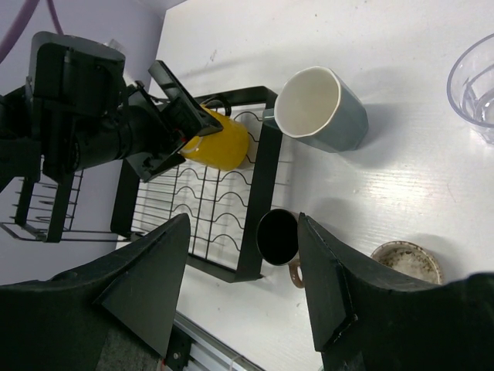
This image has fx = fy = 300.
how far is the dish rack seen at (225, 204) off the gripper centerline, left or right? Left 4.4 cm
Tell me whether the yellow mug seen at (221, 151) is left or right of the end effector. Left
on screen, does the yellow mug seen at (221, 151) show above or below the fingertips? Above
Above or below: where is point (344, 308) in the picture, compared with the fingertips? Below
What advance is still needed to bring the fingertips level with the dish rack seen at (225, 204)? 22.9 cm
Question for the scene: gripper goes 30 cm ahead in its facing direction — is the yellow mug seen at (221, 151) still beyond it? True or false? False
